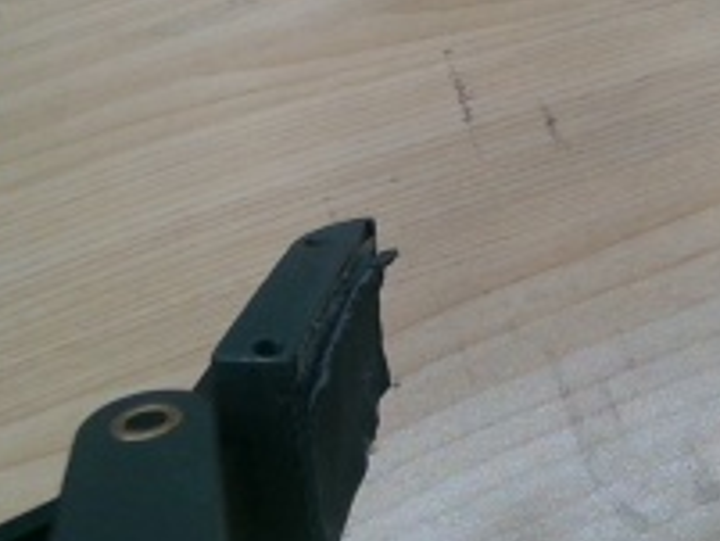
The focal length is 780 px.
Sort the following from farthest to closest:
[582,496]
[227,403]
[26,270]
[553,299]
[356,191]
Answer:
[26,270], [356,191], [553,299], [582,496], [227,403]

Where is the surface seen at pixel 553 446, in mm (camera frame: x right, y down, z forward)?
(42, 38, 166)

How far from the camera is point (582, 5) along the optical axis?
0.727 feet

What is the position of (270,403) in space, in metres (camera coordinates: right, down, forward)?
(-0.008, 0.012, 0.075)

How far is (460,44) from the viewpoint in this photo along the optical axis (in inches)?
8.96

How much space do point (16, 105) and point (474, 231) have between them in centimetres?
16.2

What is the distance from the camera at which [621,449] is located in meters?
0.16

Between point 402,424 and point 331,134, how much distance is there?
0.09 metres

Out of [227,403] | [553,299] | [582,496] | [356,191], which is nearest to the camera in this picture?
[227,403]

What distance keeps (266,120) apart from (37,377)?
92mm

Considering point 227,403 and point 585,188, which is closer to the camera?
point 227,403

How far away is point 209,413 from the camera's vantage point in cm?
7.2

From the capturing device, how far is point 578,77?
209mm

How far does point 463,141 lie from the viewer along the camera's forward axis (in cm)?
21.1

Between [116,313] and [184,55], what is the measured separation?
0.09 meters

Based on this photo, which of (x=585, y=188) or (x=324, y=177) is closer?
(x=585, y=188)

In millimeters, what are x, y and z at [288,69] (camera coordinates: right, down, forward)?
(-21, -62, 243)

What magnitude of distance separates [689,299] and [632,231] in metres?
0.02

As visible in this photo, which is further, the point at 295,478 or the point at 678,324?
the point at 678,324

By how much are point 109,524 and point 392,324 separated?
0.13 m

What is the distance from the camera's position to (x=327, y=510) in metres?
0.08

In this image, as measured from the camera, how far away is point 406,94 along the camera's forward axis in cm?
22.5

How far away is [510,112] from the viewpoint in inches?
8.30
